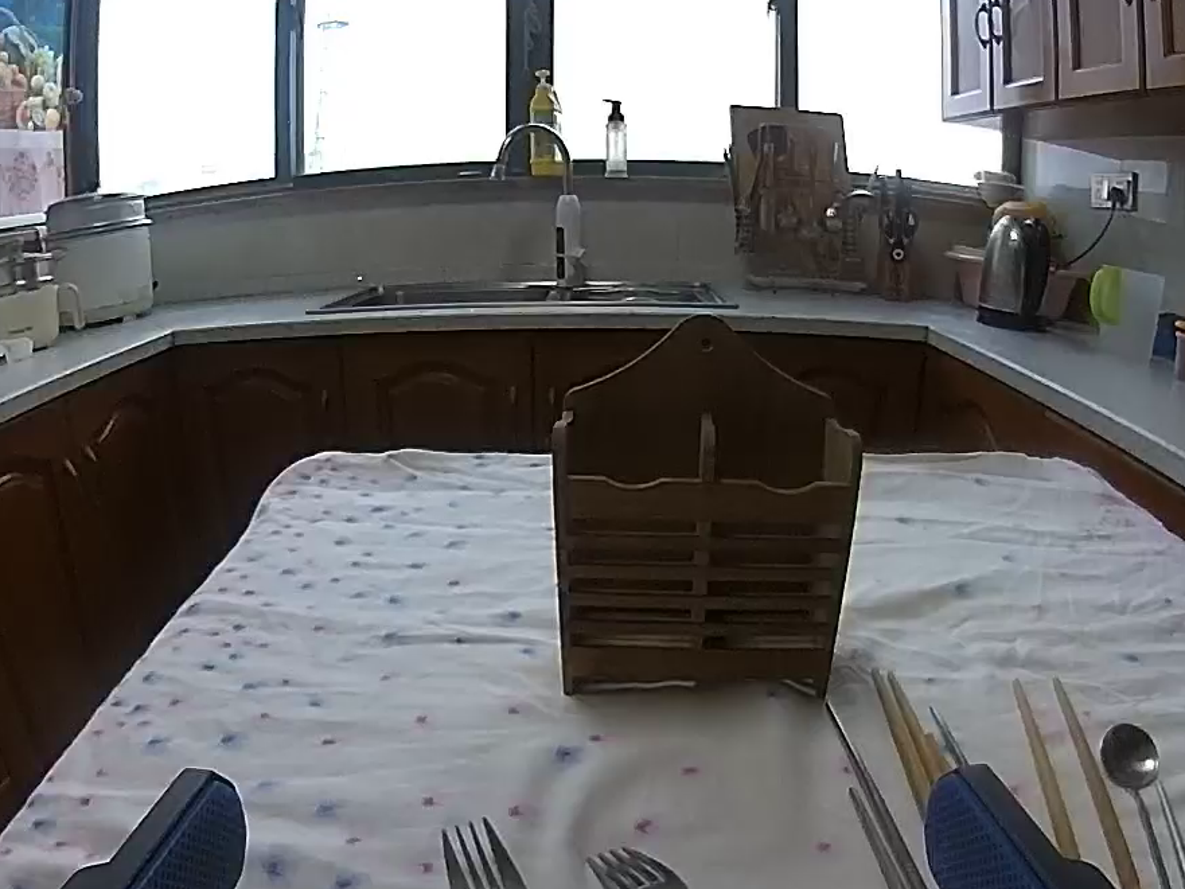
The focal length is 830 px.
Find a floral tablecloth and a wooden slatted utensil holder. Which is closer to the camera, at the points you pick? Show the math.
Floral tablecloth: at (371, 665), depth ≈ 44.7 cm
Wooden slatted utensil holder: at (708, 519), depth ≈ 38.9 cm
Comparison: 38.9 < 44.7
Answer: wooden slatted utensil holder
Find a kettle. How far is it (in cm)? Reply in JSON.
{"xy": [1017, 268], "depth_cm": 137.8}
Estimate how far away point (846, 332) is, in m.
1.409
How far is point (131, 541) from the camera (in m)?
1.334
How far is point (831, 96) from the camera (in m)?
1.880
